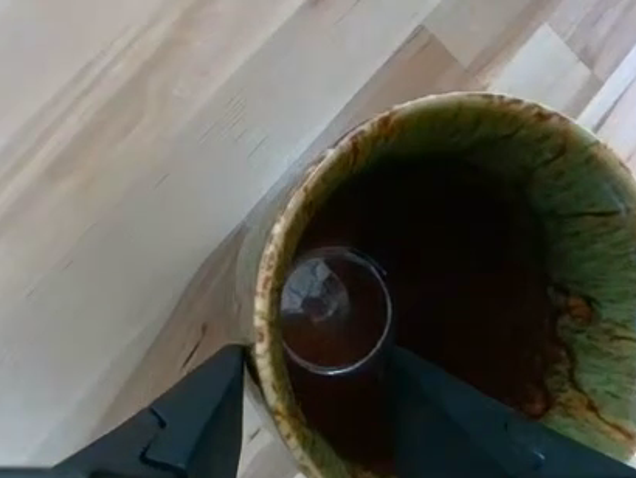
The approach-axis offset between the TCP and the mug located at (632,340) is 0.013 meters.
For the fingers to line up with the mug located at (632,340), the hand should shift 0.077 meters right.
